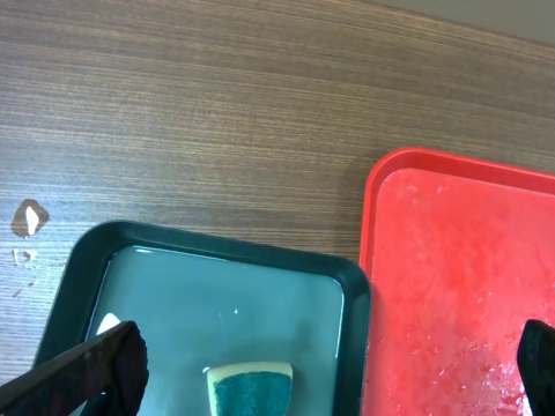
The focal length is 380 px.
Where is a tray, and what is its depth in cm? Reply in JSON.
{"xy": [517, 288], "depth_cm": 31.9}
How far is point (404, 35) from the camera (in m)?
0.377
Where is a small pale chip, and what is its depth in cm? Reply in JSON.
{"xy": [29, 216], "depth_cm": 26.0}
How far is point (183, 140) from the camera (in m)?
0.299
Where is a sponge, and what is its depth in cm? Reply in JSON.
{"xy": [249, 387], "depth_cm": 22.9}
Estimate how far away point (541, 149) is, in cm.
37.2
